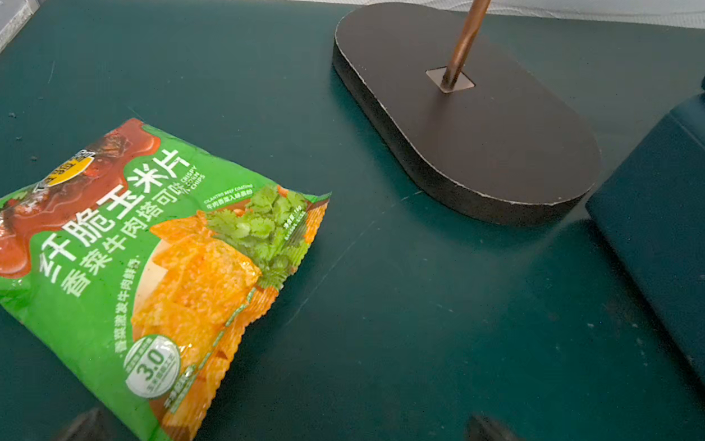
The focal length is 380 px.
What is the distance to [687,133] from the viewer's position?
186mm

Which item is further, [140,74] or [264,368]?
[140,74]

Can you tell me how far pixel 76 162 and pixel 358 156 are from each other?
6.34 inches

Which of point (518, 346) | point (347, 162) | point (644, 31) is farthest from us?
point (644, 31)

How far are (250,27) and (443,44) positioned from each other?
0.161 meters

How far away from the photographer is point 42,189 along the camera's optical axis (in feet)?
0.528

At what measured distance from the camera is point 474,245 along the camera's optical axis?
216 mm

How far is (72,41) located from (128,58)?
2.23 inches

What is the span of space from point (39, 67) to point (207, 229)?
0.228 m

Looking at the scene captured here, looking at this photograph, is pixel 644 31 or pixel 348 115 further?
pixel 644 31

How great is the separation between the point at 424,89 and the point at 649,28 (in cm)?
27.0

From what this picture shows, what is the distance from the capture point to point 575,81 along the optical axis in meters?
0.330

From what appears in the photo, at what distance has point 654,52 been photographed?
1.222 feet

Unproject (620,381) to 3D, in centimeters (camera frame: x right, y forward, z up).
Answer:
(11.2, 18.4, -6.5)

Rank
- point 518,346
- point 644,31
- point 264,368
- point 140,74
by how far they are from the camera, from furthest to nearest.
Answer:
1. point 644,31
2. point 140,74
3. point 518,346
4. point 264,368

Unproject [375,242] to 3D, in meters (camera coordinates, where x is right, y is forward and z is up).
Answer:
(0.010, 0.206, -0.011)

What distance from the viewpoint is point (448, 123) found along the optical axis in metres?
0.248

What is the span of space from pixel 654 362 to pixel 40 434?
0.260 m

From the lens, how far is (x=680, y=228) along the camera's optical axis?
190mm

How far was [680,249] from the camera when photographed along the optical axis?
0.623ft

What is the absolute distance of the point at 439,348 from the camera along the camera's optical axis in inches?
6.99

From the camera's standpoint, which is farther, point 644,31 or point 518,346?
point 644,31

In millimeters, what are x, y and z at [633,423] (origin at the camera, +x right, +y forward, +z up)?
(111, 174, -77)
